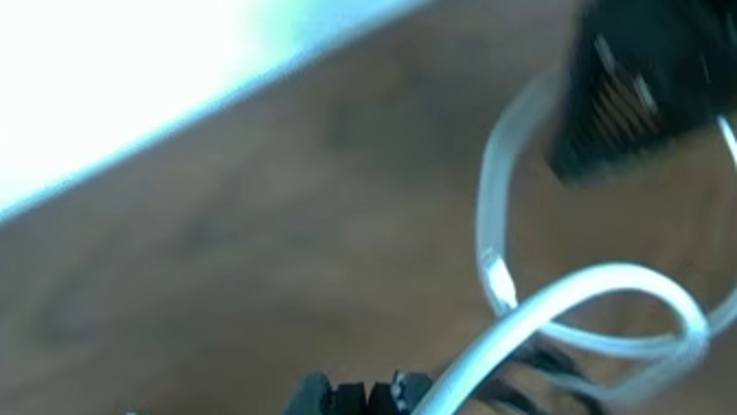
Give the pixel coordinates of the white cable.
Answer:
(602, 279)

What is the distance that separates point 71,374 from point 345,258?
0.617 feet

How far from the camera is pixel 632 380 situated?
0.44m

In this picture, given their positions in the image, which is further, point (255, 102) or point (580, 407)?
point (255, 102)

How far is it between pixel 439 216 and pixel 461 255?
0.04 metres

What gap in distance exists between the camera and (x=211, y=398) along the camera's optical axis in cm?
43.5

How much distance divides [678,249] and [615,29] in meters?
0.32

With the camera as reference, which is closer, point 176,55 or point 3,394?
point 3,394

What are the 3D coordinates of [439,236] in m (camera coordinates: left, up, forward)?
(-0.051, -0.020, 0.512)

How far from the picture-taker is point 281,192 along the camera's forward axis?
532mm

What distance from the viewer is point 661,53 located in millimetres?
233

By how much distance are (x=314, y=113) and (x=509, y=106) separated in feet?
0.54

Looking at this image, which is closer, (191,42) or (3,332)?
(3,332)

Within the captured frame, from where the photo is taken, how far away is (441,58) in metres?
0.63

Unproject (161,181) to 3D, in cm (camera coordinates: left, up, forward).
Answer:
(15.6, 2.0, 53.6)

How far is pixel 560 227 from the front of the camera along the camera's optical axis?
0.52m

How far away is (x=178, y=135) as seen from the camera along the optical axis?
1.839 feet

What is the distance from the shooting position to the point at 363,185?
0.54 m
